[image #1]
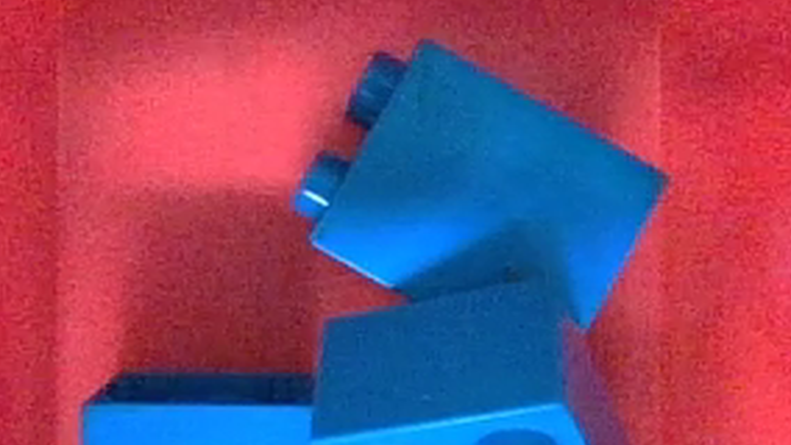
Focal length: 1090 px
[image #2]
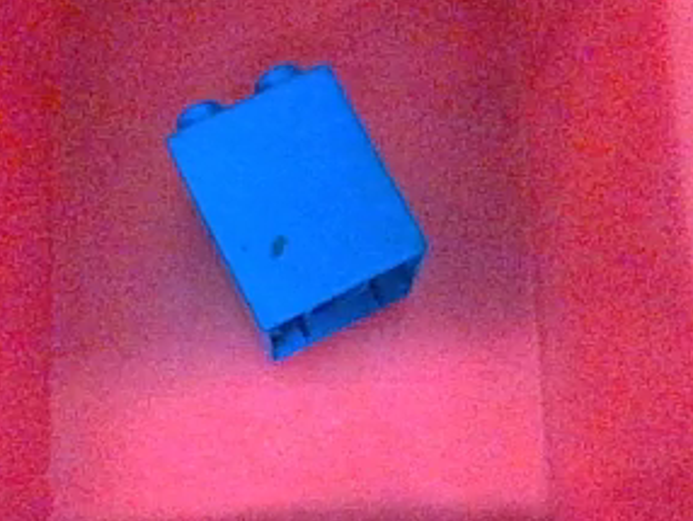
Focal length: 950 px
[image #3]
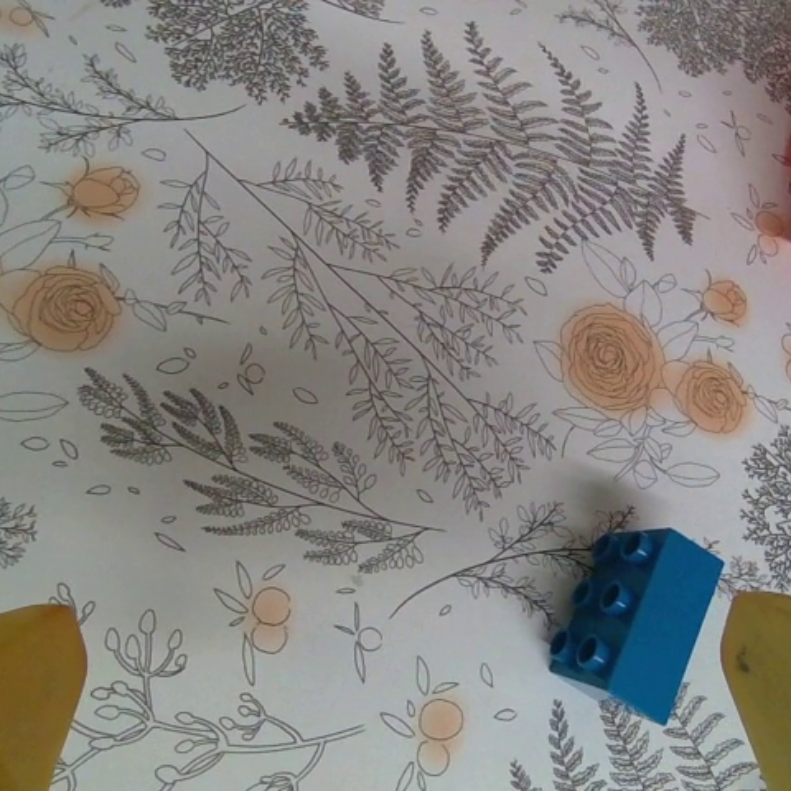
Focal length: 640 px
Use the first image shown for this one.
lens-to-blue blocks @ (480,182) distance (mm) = 145
